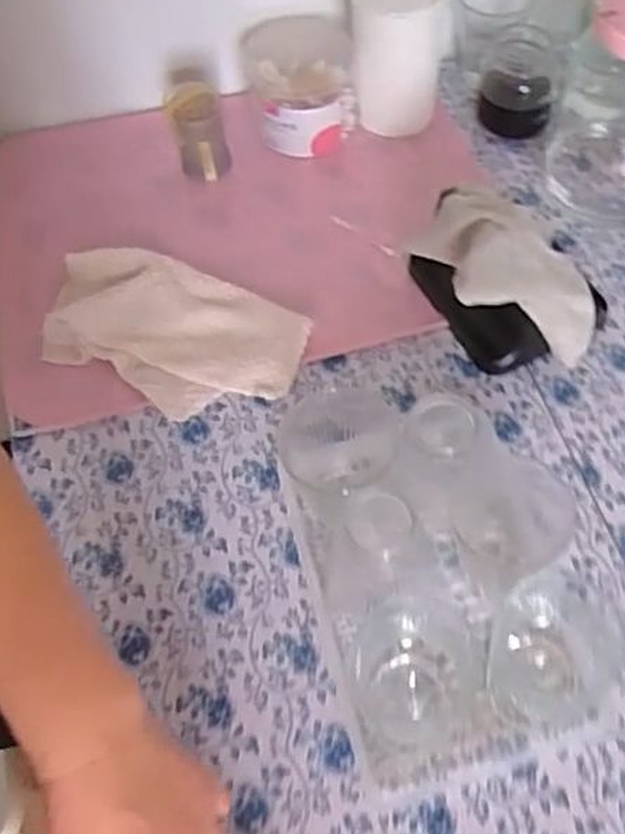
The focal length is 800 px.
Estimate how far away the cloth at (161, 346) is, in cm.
61.3
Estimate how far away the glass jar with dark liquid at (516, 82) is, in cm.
74.4
